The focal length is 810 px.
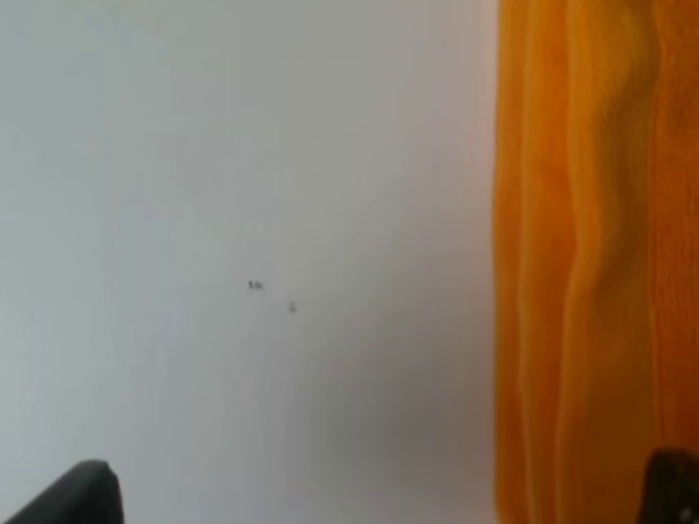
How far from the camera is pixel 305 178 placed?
176 mm

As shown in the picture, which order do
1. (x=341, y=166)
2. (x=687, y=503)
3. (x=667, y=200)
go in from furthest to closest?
(x=341, y=166) → (x=667, y=200) → (x=687, y=503)

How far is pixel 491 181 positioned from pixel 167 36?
0.076m

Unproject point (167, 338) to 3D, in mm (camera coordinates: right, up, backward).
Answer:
(-39, -16, -175)

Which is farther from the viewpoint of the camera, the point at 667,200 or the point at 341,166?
the point at 341,166

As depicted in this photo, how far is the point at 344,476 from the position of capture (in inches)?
7.00

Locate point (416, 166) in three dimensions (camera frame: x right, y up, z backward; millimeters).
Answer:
(14, 21, -177)

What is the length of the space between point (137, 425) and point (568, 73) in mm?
113

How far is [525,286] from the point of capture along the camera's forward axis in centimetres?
15.6

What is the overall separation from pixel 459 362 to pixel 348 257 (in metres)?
0.033

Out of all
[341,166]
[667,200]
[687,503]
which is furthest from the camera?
[341,166]

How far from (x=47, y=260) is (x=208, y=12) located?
0.206ft

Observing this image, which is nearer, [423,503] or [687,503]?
[687,503]

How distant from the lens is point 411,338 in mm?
177

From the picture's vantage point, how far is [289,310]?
17.6cm

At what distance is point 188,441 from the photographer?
176mm

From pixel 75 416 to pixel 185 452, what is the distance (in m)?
0.025

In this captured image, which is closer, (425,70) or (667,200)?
(667,200)

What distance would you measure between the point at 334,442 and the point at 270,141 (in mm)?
67

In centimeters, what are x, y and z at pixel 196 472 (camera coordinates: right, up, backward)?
(-3.3, -4.6, -17.6)

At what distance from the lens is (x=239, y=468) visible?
0.177 meters

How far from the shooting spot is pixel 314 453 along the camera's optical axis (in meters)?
0.177

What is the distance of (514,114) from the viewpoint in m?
0.162
